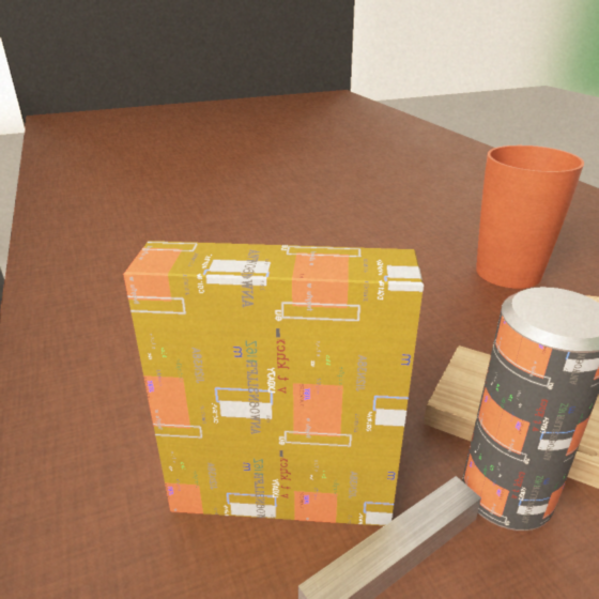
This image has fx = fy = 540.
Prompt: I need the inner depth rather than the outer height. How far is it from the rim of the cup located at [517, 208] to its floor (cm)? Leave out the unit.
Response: 11.7

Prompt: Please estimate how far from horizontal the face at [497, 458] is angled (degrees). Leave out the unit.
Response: 90

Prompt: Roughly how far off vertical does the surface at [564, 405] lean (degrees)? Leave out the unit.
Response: 0

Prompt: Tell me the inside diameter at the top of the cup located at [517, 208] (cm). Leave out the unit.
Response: 8.0

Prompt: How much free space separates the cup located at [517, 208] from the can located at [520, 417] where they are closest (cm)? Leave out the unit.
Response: 23.0

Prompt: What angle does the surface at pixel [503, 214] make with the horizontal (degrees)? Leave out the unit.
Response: 86

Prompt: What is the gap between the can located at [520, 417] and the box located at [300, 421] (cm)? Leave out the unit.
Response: 4.5

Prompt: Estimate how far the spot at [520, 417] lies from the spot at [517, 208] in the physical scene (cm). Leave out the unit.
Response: 28.5

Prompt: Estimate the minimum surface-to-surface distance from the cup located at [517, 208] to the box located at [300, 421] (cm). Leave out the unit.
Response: 27.6

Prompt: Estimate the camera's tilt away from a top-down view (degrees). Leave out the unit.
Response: 59

